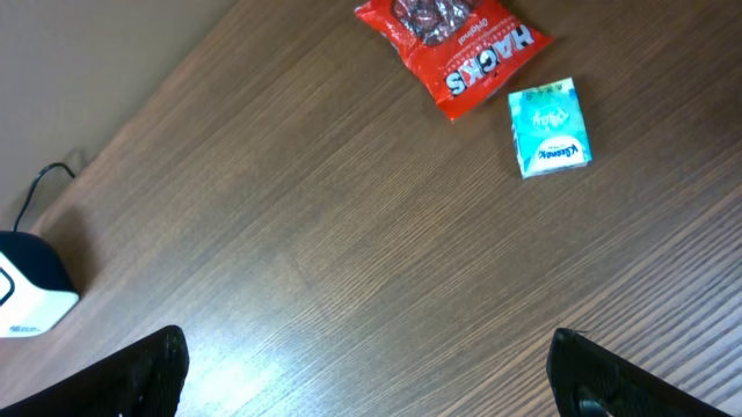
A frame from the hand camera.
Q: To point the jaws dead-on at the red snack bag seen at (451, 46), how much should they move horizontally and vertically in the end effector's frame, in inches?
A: 3.0in to the right and 2.5in up
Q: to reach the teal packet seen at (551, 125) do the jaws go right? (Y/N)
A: Y
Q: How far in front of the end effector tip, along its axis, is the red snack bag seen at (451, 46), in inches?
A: 12.2in
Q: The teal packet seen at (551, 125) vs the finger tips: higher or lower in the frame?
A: higher
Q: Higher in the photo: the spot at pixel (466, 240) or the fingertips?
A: the spot at pixel (466, 240)
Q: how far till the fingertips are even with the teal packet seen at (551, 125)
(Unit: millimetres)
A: 243mm
